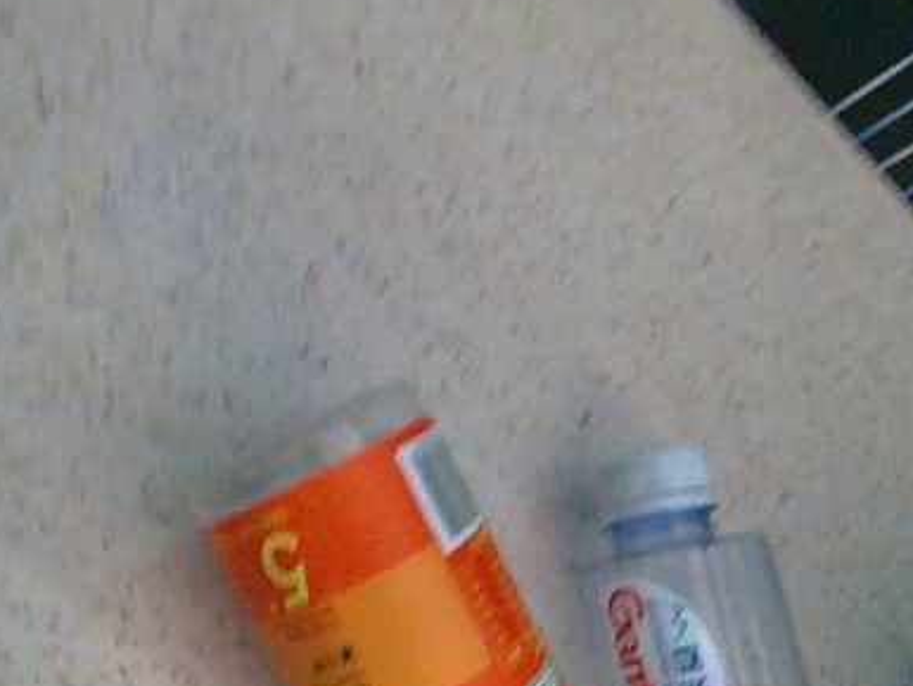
Keeping the orange-label bottle at 378,592 visible while masking the white cap at 662,480, from which side of the image should a card slide in: left or right?
right
Someone mistakenly called the bigger of these two the smaller one. Which did they call smaller, the orange-label bottle at 378,592 or the white cap at 662,480?
the orange-label bottle
If this image were split down the middle into two tiles, which tile would hold the white cap at 662,480, right or left?
right
Placing ten identical items end to end, which would make the shorter row: ten of the orange-label bottle at 378,592 or the white cap at 662,480?
the white cap
Sorting by position in the frame with the lowest in the image listed first, which of the orange-label bottle at 378,592 or the white cap at 662,480 comes first?
the orange-label bottle
